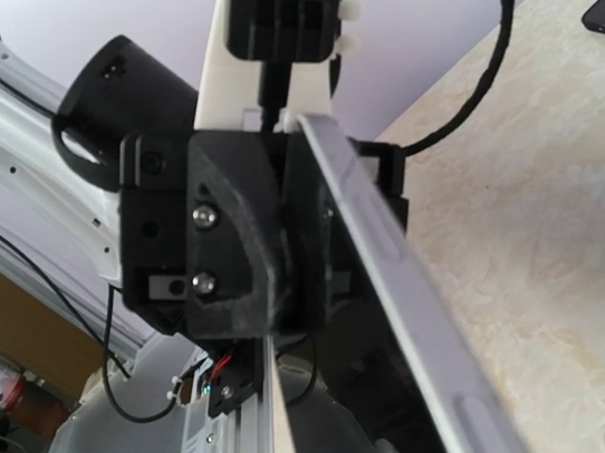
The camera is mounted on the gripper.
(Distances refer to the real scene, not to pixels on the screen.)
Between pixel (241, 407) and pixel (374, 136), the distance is 40 cm.
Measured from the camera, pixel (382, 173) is 21 cm away.
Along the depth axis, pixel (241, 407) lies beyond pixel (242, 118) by 31 cm.
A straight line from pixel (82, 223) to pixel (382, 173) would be 34 cm long.
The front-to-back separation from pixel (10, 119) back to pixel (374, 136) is 41 cm.
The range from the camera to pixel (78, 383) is 160 cm.
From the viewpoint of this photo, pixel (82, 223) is 47 cm away.
